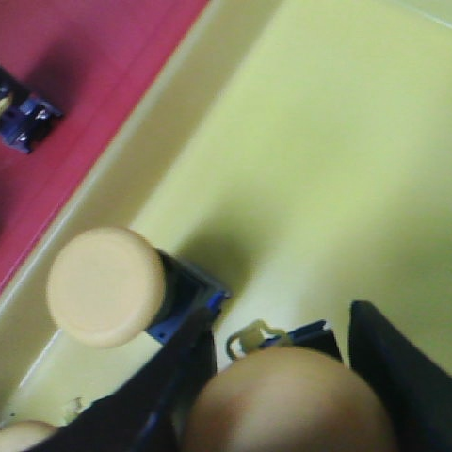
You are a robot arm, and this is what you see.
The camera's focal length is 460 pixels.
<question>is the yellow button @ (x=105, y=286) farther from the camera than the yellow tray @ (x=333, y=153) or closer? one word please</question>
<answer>closer</answer>
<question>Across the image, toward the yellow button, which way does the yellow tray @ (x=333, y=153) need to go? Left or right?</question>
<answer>left</answer>
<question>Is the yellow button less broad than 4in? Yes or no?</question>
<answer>yes</answer>
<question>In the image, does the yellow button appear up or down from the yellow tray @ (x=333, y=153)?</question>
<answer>down</answer>
